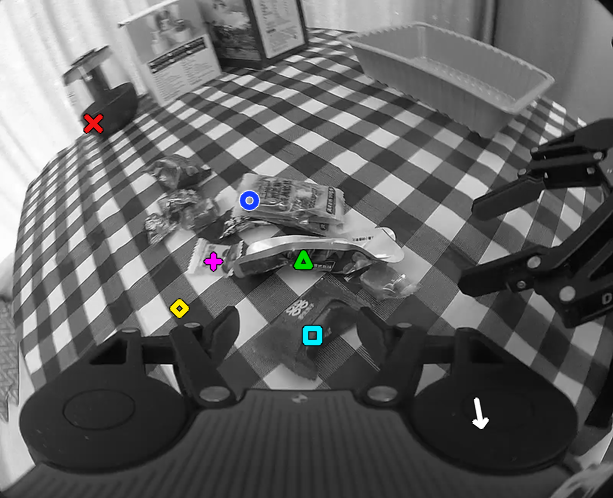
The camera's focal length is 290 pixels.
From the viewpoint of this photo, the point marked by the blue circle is 0.212 m away.
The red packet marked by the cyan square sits 0.158 m from the camera.
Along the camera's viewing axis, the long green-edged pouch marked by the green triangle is 0.188 m out.
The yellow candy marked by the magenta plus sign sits 0.213 m from the camera.
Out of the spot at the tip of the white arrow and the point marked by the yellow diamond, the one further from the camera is the point marked by the yellow diamond.
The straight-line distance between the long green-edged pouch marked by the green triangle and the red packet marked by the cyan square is 0.052 m.
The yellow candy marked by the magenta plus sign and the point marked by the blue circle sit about 0.054 m from each other.
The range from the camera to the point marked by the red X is 0.387 m.
